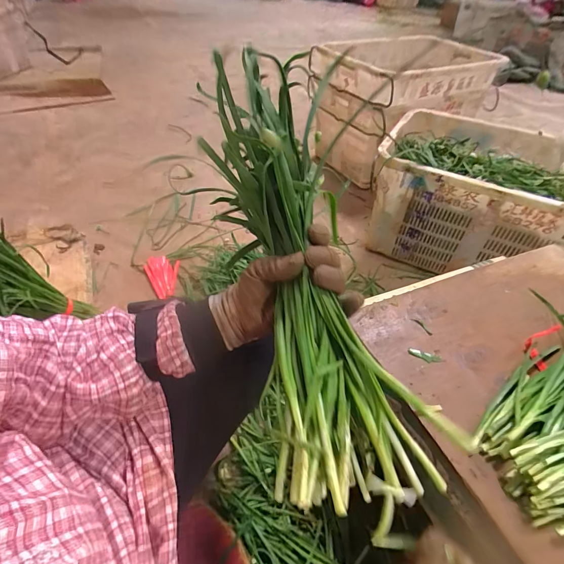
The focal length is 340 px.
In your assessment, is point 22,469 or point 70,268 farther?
point 70,268

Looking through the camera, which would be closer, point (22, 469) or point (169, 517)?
point (22, 469)

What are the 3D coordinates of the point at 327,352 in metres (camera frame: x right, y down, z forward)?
(0.038, 0.058, 0.280)

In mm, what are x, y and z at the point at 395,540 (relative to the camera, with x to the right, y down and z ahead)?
(88, 201, 261)

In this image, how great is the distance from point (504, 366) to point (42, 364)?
0.517 metres

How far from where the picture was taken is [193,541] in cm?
43.8

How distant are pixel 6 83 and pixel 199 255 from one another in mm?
1849

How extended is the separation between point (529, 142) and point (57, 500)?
1391 millimetres

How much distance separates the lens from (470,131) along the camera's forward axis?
1.172 meters

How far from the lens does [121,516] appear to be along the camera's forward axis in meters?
0.298

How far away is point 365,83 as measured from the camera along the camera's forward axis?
1.197 metres

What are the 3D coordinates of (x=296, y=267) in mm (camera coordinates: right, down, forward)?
(13, -13, 301)

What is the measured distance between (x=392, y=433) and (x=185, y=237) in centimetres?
106.0

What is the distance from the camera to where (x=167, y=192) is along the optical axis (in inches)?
52.63

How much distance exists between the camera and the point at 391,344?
1.539ft

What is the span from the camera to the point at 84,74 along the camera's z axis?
220.2 cm

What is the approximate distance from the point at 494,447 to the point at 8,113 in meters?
2.543

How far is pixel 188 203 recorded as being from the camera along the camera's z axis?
1.326m

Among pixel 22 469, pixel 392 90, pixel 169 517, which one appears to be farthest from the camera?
pixel 392 90

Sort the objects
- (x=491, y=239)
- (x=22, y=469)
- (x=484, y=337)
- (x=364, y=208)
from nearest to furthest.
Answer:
(x=22, y=469)
(x=484, y=337)
(x=491, y=239)
(x=364, y=208)

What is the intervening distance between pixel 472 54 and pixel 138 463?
2006 millimetres

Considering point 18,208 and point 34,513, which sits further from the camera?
point 18,208

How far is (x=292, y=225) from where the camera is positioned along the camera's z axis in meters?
0.326
